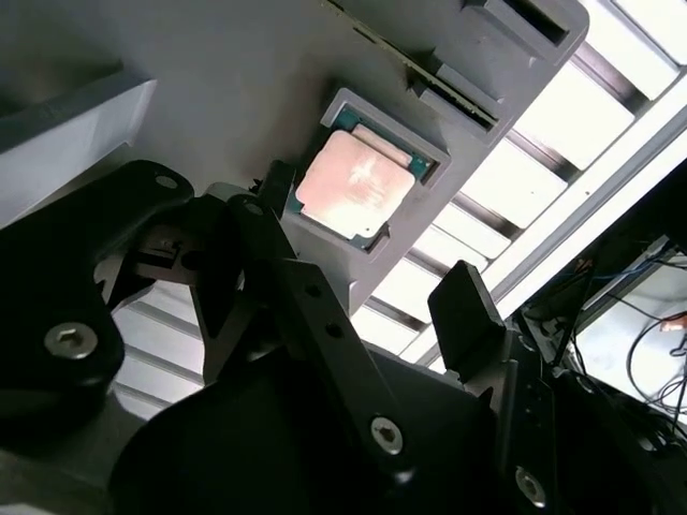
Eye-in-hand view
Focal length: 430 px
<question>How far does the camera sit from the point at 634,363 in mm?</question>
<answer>roughly 1276 millimetres</answer>
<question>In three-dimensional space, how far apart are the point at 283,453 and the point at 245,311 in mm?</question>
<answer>roughly 40 millimetres</answer>
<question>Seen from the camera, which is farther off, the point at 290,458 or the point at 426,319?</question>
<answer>the point at 426,319</answer>
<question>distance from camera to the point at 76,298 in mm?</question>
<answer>roughly 65 millimetres</answer>
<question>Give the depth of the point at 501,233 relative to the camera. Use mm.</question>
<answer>roughly 229 millimetres</answer>
